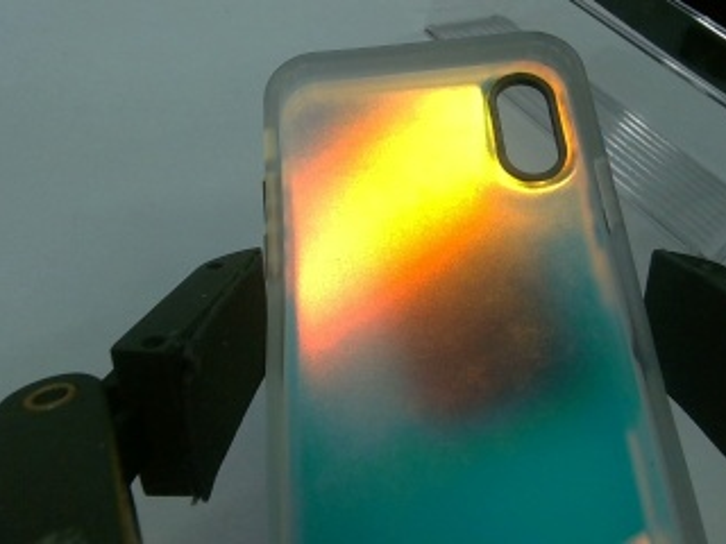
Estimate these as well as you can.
1. Looking at this photo, what's the depth of pixel (423, 377)?
About 82 mm
2. Tell me the distance between the camera and pixel (593, 148).
About 88 mm
3. Checking: how far is pixel (466, 252) from my camera right now?
About 87 mm
4. I'd like the distance from the camera to pixel (384, 474).
About 78 mm
5. Pixel (1, 298) — depth?
About 171 mm
